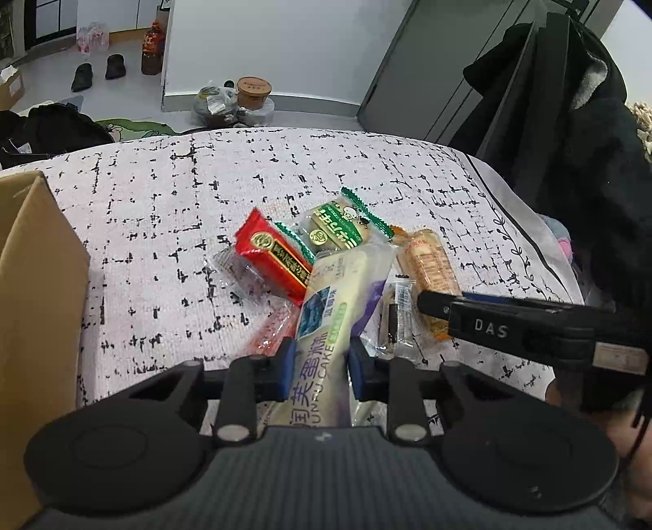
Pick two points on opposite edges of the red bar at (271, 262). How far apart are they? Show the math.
True size ≈ 2.6 cm
Endpoints: (261, 274), (289, 243)
Size in the image = √((289 - 261)² + (274 - 243)²) = 42 px
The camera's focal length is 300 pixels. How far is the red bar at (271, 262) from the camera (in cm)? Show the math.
Depth = focal length × true size / size in the image = 300 × 2.6 / 42 = 18.6 cm
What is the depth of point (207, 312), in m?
0.194
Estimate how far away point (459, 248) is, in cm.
28.0
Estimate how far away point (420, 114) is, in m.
1.050
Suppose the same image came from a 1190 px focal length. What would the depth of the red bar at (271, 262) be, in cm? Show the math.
Depth = focal length × true size / size in the image = 1190 × 2.6 / 42 = 73.7 cm
